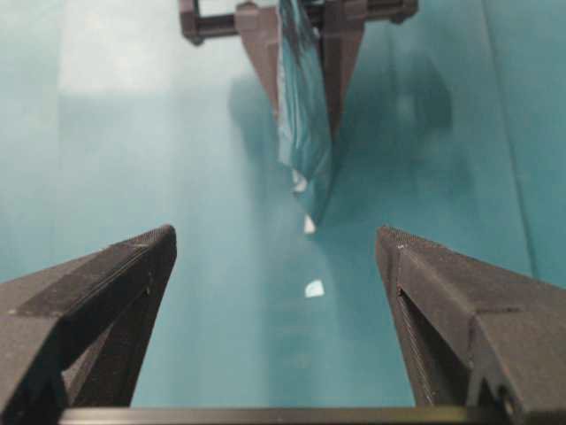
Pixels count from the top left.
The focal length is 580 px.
the spot at pixel [529, 89] z distance from camera (millimetres):
426
the spot at pixel [120, 309] z distance from camera (millimetres):
117
the spot at pixel [193, 95] z distance from camera (millimetres):
440
the spot at pixel [211, 309] z distance from camera (millimetres):
402
